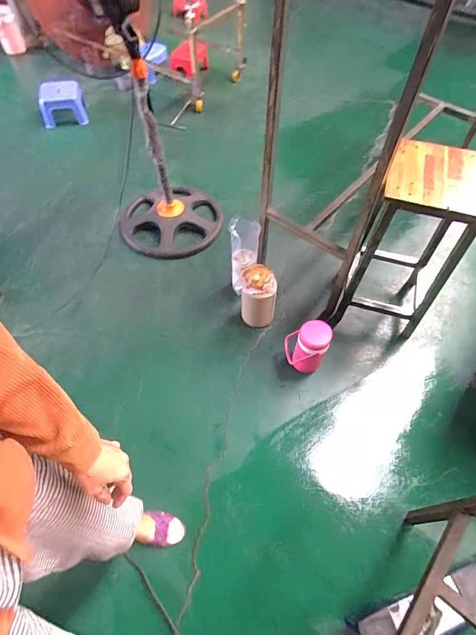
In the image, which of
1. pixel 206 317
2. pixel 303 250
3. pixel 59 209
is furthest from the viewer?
pixel 59 209

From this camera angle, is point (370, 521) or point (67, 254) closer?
point (370, 521)

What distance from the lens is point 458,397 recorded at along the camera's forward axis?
1346 millimetres

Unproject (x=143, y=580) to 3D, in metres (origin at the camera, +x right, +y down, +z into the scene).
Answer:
(-0.275, 0.763, 1.060)

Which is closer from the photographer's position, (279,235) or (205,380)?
(205,380)

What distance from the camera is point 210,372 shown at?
1.397m

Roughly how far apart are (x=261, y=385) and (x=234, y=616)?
686mm

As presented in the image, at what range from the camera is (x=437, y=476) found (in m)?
1.180

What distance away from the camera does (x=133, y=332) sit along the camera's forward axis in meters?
1.519

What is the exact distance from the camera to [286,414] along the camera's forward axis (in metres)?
1.302

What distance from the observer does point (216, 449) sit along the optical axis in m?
1.251

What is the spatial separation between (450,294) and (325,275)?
0.563m

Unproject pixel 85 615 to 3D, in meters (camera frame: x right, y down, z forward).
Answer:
(-0.420, 0.819, 1.004)

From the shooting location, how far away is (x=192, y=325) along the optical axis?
5.021 ft

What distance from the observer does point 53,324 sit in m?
1.529

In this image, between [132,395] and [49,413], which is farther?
[132,395]

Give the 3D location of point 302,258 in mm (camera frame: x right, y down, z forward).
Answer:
(304, -279, 1756)

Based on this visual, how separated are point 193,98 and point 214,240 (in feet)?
4.109

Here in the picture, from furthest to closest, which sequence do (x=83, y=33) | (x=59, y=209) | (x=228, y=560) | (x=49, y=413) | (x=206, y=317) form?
(x=83, y=33)
(x=59, y=209)
(x=206, y=317)
(x=228, y=560)
(x=49, y=413)

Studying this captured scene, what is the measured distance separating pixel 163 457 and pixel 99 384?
0.377 metres

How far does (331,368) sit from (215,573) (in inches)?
30.67

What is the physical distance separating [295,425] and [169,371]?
1.666 feet

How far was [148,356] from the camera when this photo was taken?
1.456 metres
